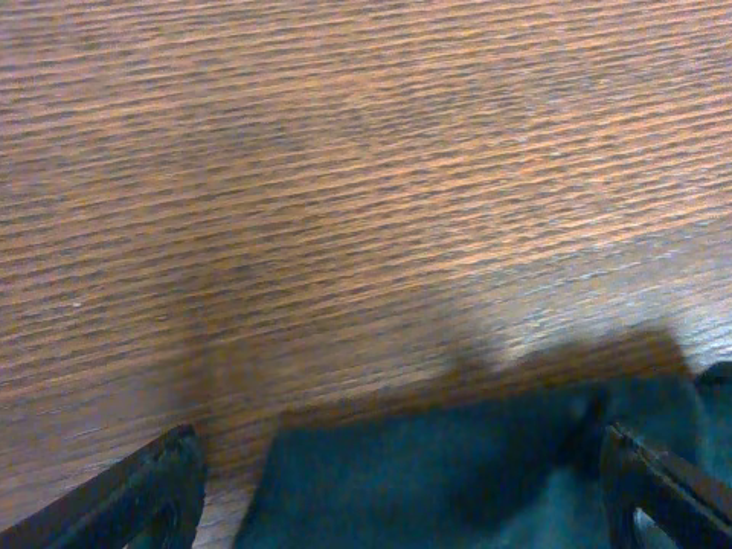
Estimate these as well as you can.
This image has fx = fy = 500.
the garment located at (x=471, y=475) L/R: right
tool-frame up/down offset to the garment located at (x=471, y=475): 1 cm down
